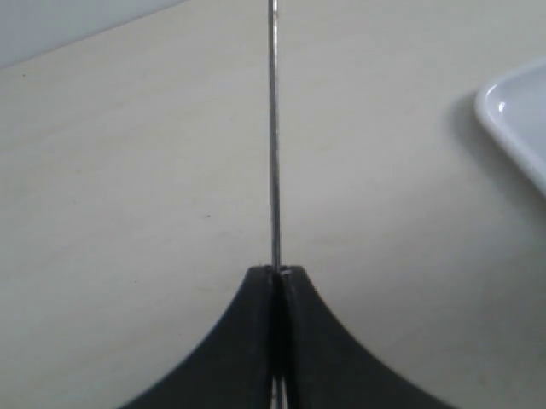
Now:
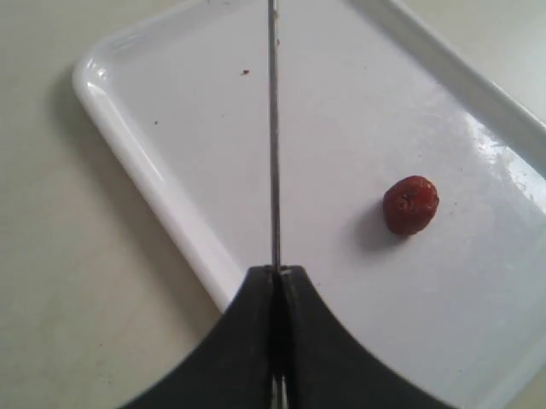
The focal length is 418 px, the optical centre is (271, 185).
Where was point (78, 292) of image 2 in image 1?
[514, 288]
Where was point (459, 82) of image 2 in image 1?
out of view
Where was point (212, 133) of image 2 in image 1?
out of view
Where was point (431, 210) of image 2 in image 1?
out of view
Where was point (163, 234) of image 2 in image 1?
out of view
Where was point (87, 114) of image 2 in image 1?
[486, 137]
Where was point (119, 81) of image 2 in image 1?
[511, 111]
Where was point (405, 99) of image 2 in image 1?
out of view
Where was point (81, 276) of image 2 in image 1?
[513, 275]
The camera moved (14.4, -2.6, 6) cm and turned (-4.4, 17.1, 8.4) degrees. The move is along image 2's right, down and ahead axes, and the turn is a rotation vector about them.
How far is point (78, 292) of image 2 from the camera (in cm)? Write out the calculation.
In image 1: (514, 288)
Lens distortion: small
Corrected for the turn = (514, 288) rotated by (4.4, -17.1, -8.4) degrees = (375, 221)
Shift in x = 375 - 78 = 297 px
Pixels from centre = 375 - 271 = 104 px
Depth = (focal length * move right - pixels from centre * move ahead) / shift = (418 * 14.4 - 104 * 6) / 297 = (6019.2 - 624) / 297 = 5395.2 / 297 = 18.2 cm
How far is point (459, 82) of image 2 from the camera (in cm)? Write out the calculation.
In image 1: out of view, so can't triangulate
Depth by eye: about 25.0 cm
